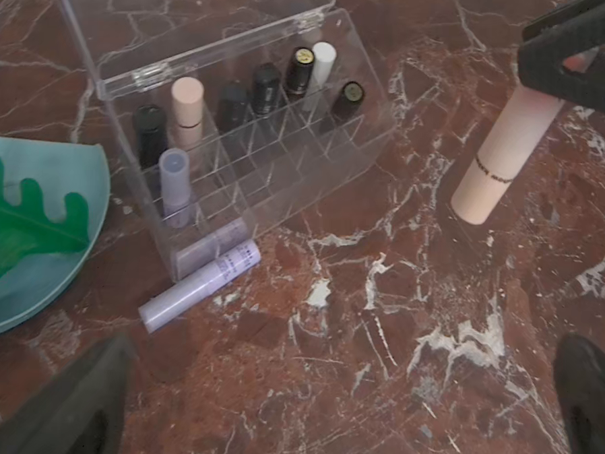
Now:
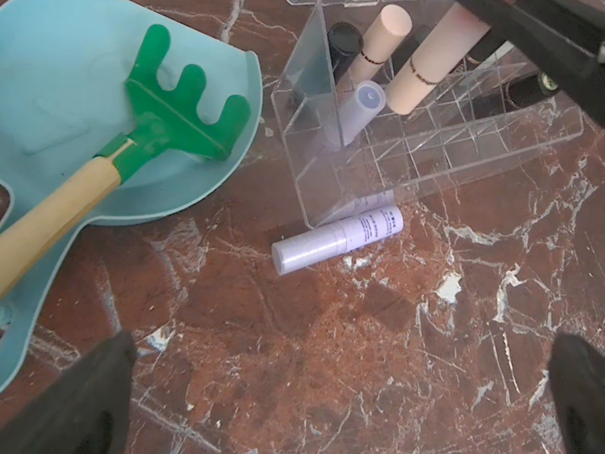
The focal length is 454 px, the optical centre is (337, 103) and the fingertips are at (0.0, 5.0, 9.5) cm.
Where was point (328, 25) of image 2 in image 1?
[125, 114]
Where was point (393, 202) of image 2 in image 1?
[248, 237]
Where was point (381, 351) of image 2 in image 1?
[259, 369]
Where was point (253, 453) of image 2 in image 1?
out of view
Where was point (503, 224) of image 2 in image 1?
[365, 221]
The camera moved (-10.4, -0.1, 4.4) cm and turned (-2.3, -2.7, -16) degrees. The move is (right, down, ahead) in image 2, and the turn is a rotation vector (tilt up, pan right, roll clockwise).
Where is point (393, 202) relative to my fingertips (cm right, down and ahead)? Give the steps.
In image 1: (248, 237)
Lens distortion: small
With the camera's turn undone = (248, 237) rotated by (2.3, 2.7, 16) degrees = (240, 190)
Disparity in x = 240 - 393 = -153 px
Pixels from centre = 240 - 337 = -97 px
Depth = (focal length × move right - pixels from centre × move ahead) / disparity = (454 × (-10.4) - (-97) × 4.4) / (-153) = (-4721.6 - (-426.8)) / (-153) = -4294.8 / (-153) = 28.1 cm
Right of the camera ≈ 3.4 cm
Down from the camera ≈ 5.7 cm
From the fingertips = (right, down, depth) - fingertips = (3.4, 5.7, 28.1) - (0.0, 5.0, 9.5) = (3.4, 0.7, 18.6) cm
Between the fingers? no
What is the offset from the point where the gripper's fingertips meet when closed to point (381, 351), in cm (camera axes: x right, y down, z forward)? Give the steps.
In image 1: (259, 369)
Lens distortion: small
With the camera's turn undone = (259, 369) rotated by (2.3, 2.7, 16) degrees = (217, 315)
Disparity in x = 217 - 381 = -164 px
Pixels from centre = 217 - 337 = -120 px
Depth = (focal length × move right - pixels from centre × move ahead) / disparity = (454 × (-10.4) - (-120) × 4.4) / (-164) = (-4721.6 - (-528)) / (-164) = -4193.6 / (-164) = 25.6 cm
Right of the camera ≈ 2.5 cm
Down from the camera ≈ 13.2 cm
From the fingertips = (right, down, depth) - fingertips = (2.5, 13.2, 25.6) - (0.0, 5.0, 9.5) = (2.5, 8.2, 16.1) cm
Between the fingers? no
